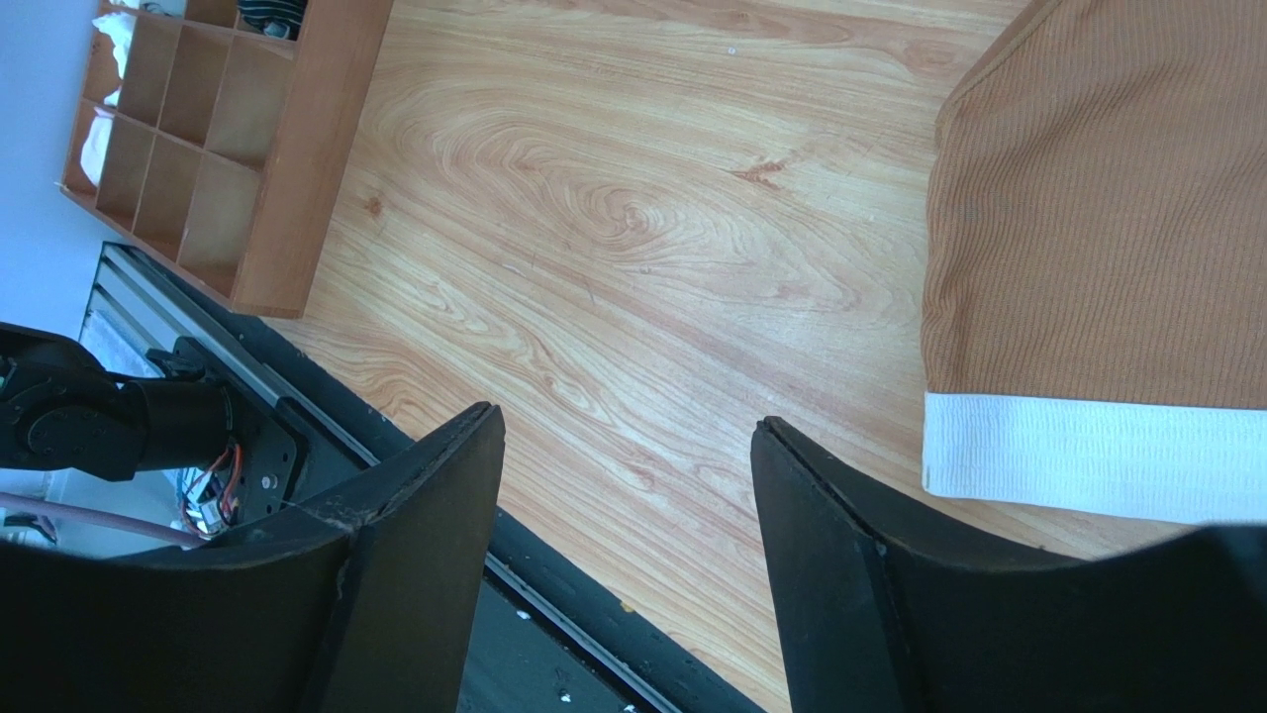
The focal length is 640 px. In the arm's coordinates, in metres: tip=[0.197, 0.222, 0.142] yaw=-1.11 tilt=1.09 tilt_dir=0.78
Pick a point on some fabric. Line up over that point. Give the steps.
Fabric: at (1097, 280)
Where the gripper would land: (793, 426)
Offset right in the image ≈ 0.105 m
Offset up in the image ≈ 0.045 m
Image right, in the arm's axes = (cos(yaw), sin(yaw)) = (cos(-1.11), sin(-1.11)) = (0.445, -0.896)
Image up, in the arm's axes = (-sin(yaw), cos(yaw)) = (0.896, 0.445)
Move = offset right × image right + offset up × image up = 0.105 × (0.445, -0.896) + 0.045 × (0.896, 0.445) = (0.087, -0.074) m
Target = tip + move = (0.197, 0.222) + (0.087, -0.074) = (0.284, 0.148) m
Distance to move = √(0.087² + (-0.074)²) = 0.114 m
Lined up before the move (within 0.02 m)? 0.114 ≥ 0.02, so no
